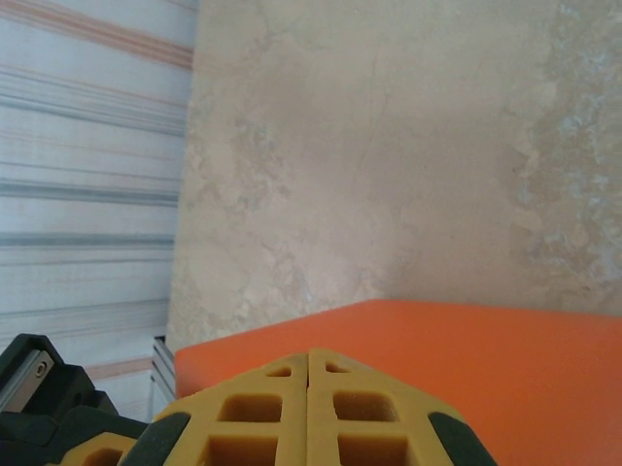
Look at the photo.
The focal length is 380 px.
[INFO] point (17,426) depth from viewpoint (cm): 12.3
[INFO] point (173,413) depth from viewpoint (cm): 6.4
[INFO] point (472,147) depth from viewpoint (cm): 22.8
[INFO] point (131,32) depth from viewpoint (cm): 53.9
